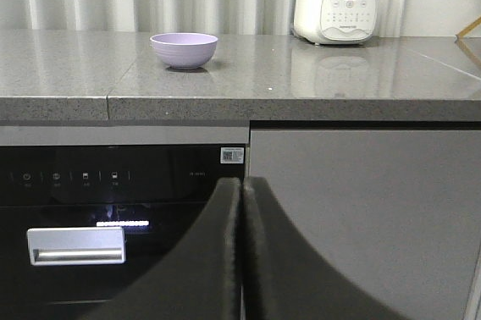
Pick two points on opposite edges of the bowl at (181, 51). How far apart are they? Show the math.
Actual span: about 11.9 cm
Endpoints: (154, 51), (215, 51)
Span in pixels = 215 - 154 = 61 px
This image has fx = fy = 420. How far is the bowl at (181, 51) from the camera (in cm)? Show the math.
Depth = focal length * actual span / span in pixels = 420 * 11.9 / 61 = 81.9 cm
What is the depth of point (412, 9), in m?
1.30
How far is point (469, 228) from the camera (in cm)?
84.0
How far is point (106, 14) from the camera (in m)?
1.30
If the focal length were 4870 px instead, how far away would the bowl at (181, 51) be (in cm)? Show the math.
Depth = focal length * actual span / span in pixels = 4870 * 11.9 / 61 = 950.0 cm
